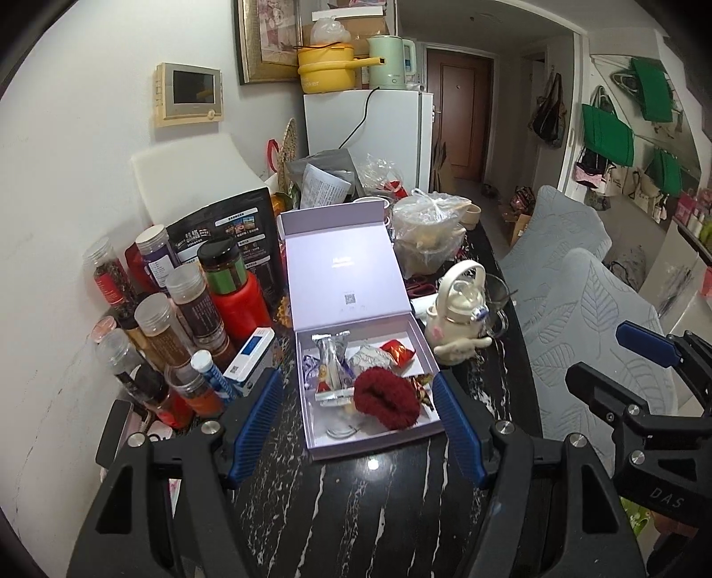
What distance separates the spot at pixel [150, 424] from the spot at pixel [431, 102] in inches? Say it as you would aloud. -> fifty inches
Where along the depth axis is the spot at pixel [529, 141], counting from the camera in inches? Say it as you would aloud. -> seventy-eight inches
In three-dimensional space, how far apart are the spot at pixel [529, 141] and the spot at pixel [336, 96] in inches? Say it as you would aloud. -> ninety-one inches
I need to know: is the spot at pixel [497, 158] nearer the camera than the spot at pixel [431, 102] is? Reply YES or NO. -> NO
Which of the two, the spot at pixel [192, 135] or the spot at pixel [150, 424], is further from the camera? -> the spot at pixel [192, 135]
depth check: the spot at pixel [324, 221] vs the spot at pixel [336, 96], which is farther -> the spot at pixel [336, 96]
How much is the distance from the spot at pixel [497, 158] to the spot at pixel [324, 221] in inches? Say it as you would aloud. -> one hundred thirty-seven inches
